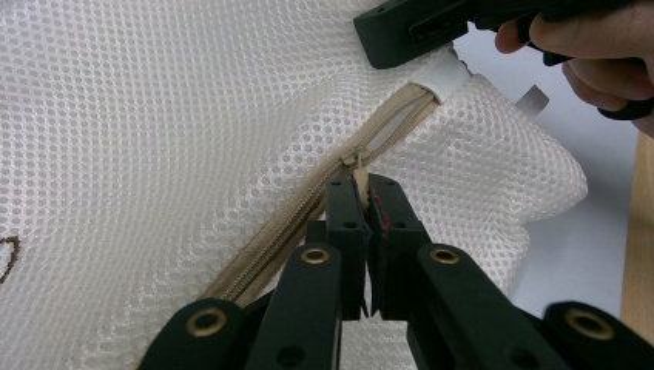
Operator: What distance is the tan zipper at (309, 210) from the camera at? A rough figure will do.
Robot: 12 centimetres
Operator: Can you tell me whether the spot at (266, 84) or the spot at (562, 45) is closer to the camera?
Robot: the spot at (562, 45)
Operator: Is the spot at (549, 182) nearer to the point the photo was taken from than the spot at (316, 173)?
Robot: no
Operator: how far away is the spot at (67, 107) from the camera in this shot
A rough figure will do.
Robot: 15 centimetres
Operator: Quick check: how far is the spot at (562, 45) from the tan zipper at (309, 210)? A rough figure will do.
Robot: 12 centimetres
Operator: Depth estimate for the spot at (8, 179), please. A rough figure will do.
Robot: 14 centimetres
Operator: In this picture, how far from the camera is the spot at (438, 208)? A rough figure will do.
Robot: 16 centimetres
